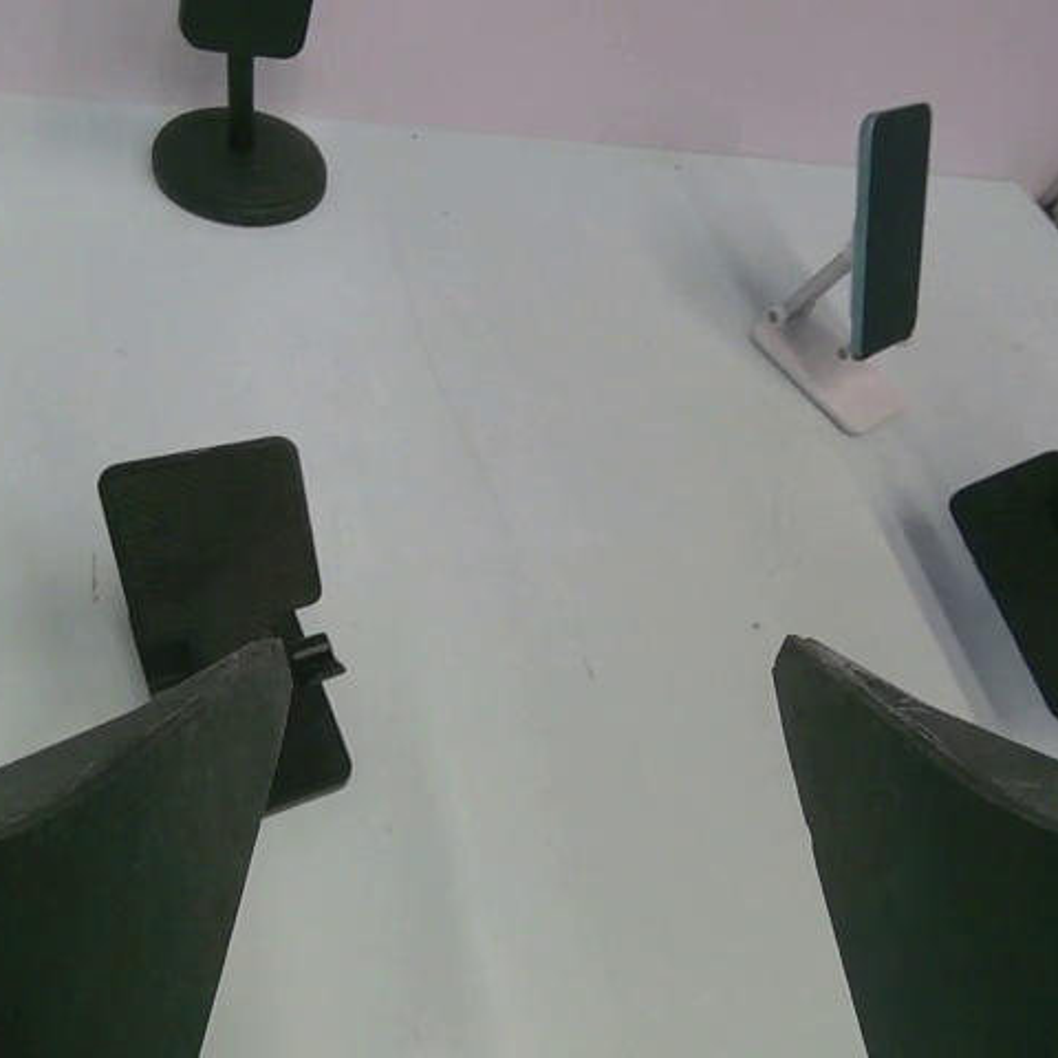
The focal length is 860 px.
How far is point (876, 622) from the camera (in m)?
0.508
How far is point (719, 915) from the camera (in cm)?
38.9
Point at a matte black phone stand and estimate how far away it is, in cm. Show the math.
Position in the image: (208, 527)
Edges: (140, 649), (295, 616)
Size in the image = sqrt((295 - 140)^2 + (649 - 616)^2) = 158 px
True size ≈ 5.6 cm
Distance = focal length * true size / size in the image = 860 * 5.6 / 158 = 30.5 cm
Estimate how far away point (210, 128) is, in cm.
57.7
